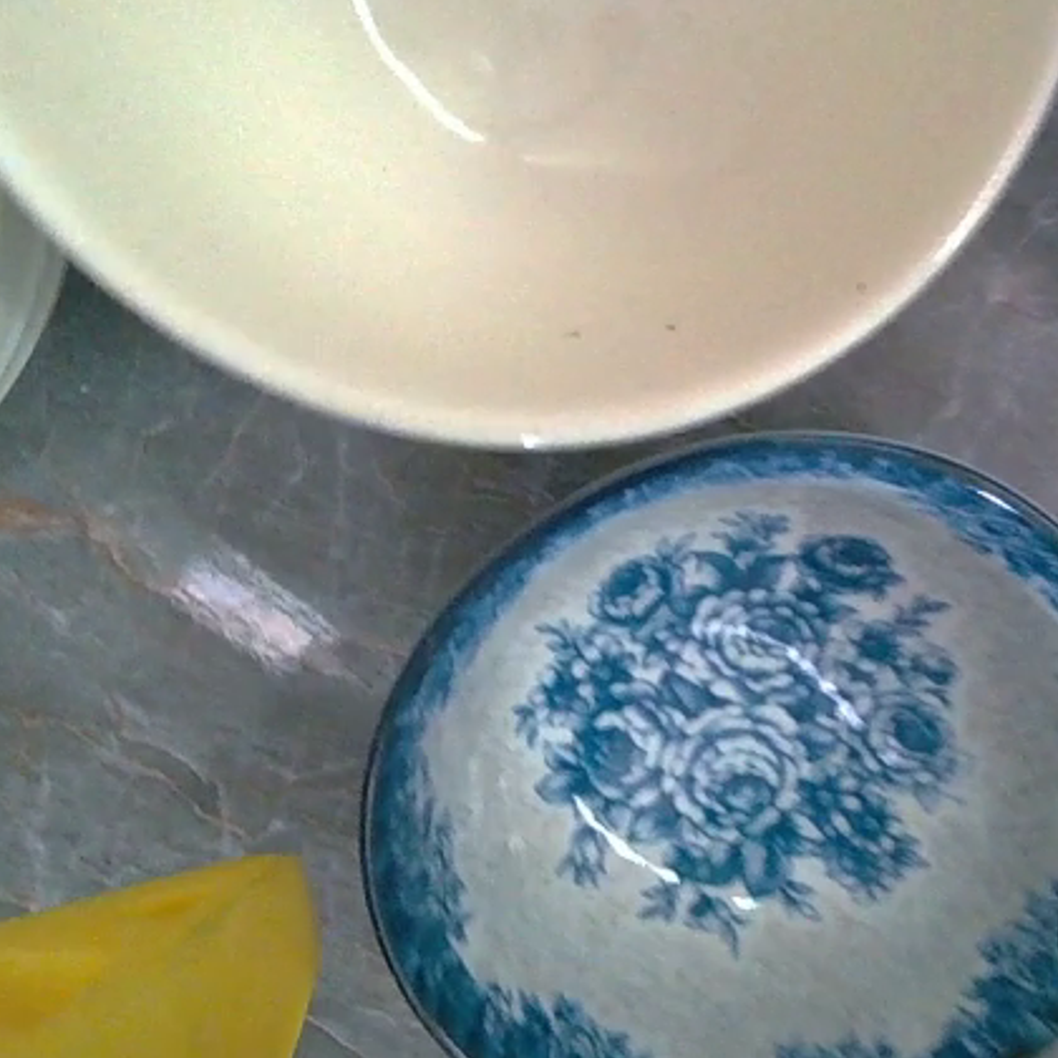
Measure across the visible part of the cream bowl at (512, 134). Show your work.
Real span ≈ 9.3 cm
Edges: (8, 190), (1001, 190)
Span in pixels = 1001 - 8 = 993 px
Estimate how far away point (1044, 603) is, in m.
0.145
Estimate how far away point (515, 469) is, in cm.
18.2
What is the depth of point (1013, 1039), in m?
0.155
